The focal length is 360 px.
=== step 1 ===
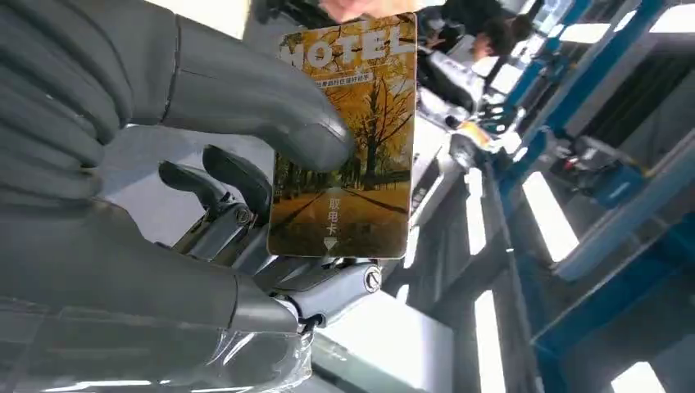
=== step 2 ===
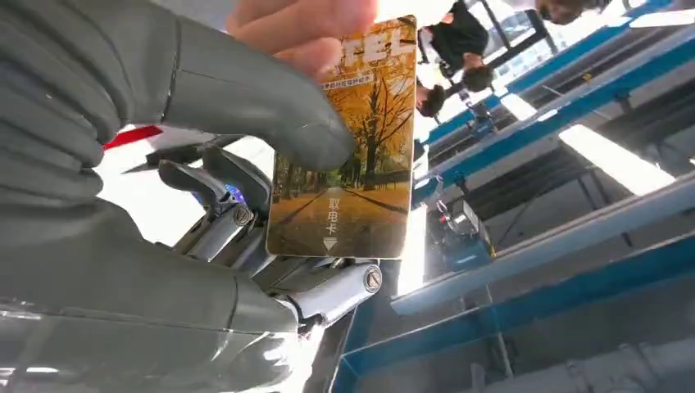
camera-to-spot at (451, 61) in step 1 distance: 7 ft
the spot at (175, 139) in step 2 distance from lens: 4 ft
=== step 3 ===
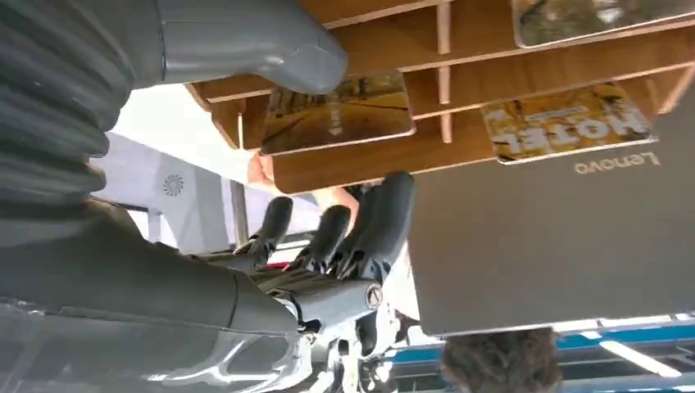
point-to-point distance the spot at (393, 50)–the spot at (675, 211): 1 ft
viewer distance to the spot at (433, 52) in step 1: 7 ft
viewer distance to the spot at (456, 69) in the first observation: 7 ft
